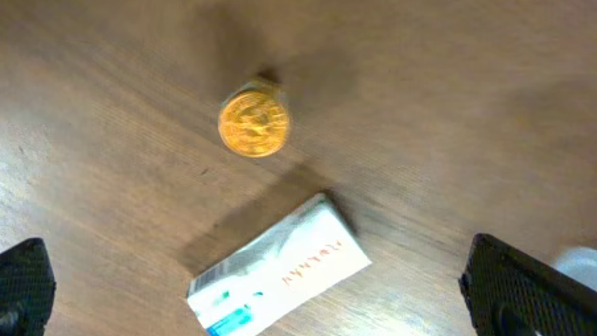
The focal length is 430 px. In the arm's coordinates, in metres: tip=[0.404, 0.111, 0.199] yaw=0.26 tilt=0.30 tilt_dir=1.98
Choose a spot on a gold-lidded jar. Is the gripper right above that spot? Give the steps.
Gold-lidded jar: at (254, 119)
Spot straight below the gripper: (273, 124)
Gap right in the image ≈ -0.012 m
Gap up in the image ≈ 0.003 m
Image right, in the arm's axes = (cos(yaw), sin(yaw)) = (cos(0.26), sin(0.26)) = (0.966, 0.257)
Image up, in the arm's axes = (-sin(yaw), cos(yaw)) = (-0.257, 0.966)
Move = gap right * image right + gap up * image up = -0.012 * (0.966, 0.257) + 0.003 * (-0.257, 0.966) = (-0.012, 0.000) m
Goal = tip + move = (0.404, 0.111) + (-0.012, 0.000) = (0.392, 0.111) m
Distance to move = sqrt((-0.012)^2 + 0.000^2) = 0.012 m
Lined up (within 0.02 m)? 0.012 < 0.02, so yes
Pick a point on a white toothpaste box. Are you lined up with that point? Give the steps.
White toothpaste box: at (304, 254)
Spot straight below the gripper: (273, 124)
Gap right in the image ≈ 0.021 m
Gap up in the image ≈ -0.092 m
Image right, in the arm's axes = (cos(yaw), sin(yaw)) = (cos(0.26), sin(0.26)) = (0.966, 0.257)
Image up, in the arm's axes = (-sin(yaw), cos(yaw)) = (-0.257, 0.966)
Move = gap right * image right + gap up * image up = 0.021 * (0.966, 0.257) + (-0.092) * (-0.257, 0.966) = (0.044, -0.083) m
Goal = tip + move = (0.404, 0.111) + (0.044, -0.083) = (0.448, 0.028) m
Distance to move = sqrt(0.044^2 + (-0.083)^2) = 0.094 m
Lined up (within 0.02 m)? 0.094 >= 0.02, so no
